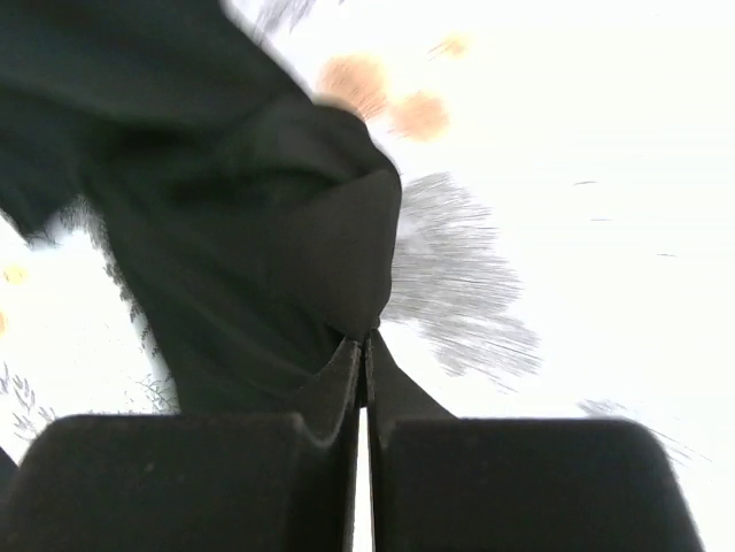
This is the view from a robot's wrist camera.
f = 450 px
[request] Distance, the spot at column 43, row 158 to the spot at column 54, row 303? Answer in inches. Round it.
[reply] It comes to 4 inches.
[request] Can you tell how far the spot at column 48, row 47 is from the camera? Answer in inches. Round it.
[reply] About 9 inches.
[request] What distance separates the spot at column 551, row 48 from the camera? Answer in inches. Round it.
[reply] Maybe 9 inches.
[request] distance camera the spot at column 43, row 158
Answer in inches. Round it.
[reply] 11 inches from the camera.
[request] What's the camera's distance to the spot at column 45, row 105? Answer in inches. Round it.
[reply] Its depth is about 10 inches.
